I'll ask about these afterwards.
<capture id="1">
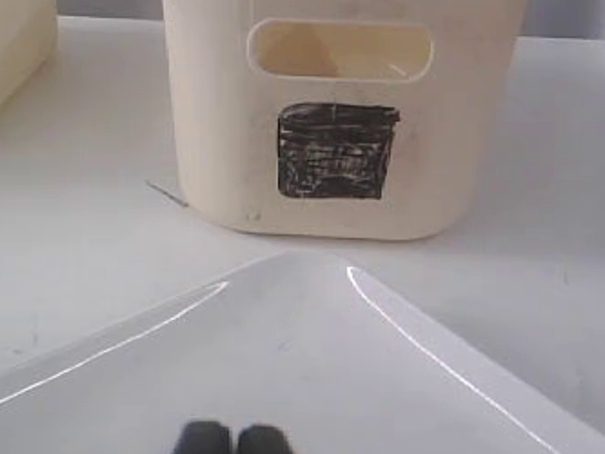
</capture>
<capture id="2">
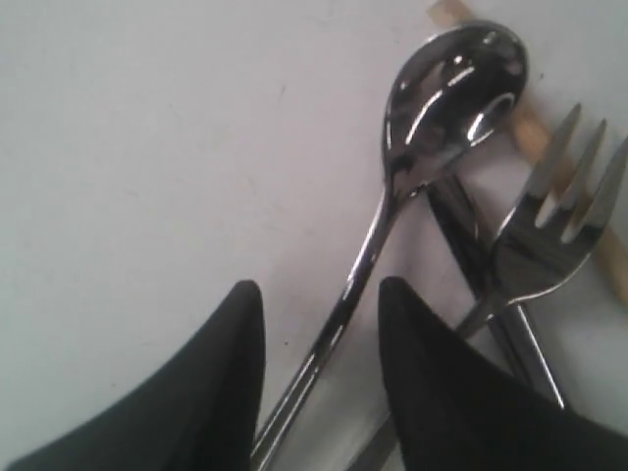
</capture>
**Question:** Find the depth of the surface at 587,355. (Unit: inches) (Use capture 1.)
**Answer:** The camera is separated from the surface at 587,355 by 15.8 inches.

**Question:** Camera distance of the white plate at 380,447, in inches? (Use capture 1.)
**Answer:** The estimated depth of the white plate at 380,447 from the camera is 13.7 inches.

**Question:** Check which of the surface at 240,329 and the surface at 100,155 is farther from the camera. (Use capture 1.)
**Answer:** Between the surface at 240,329 and the surface at 100,155, the one lying at greater depth is the surface at 100,155.

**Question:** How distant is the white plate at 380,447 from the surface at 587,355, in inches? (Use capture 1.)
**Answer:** The distance of the surface at 587,355 from the white plate at 380,447 is about 4.4 inches.

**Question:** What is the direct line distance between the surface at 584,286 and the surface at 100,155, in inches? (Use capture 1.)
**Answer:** The real-world distance between the surface at 584,286 and the surface at 100,155 is approximately 11.1 inches.

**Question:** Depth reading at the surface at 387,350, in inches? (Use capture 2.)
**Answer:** Measured from the camera, the surface at 387,350 is 3.7 inches away.

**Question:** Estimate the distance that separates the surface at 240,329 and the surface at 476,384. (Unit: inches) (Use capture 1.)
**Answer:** From the surface at 240,329 to the surface at 476,384 it is 4.1 inches.

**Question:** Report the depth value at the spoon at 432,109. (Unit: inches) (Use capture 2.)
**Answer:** The spoon at 432,109 has a depth from the camera of 5.1 inches.

